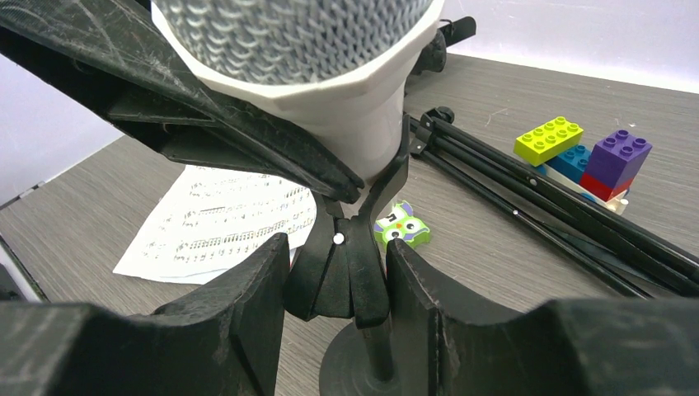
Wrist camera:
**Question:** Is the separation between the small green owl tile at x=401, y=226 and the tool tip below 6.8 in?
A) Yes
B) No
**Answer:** B) No

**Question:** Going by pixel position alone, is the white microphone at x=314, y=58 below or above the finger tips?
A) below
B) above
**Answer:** B) above

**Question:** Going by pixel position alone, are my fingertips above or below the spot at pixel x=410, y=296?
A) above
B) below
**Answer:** A) above

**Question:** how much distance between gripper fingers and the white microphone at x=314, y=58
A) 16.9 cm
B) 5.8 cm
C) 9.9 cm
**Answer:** C) 9.9 cm

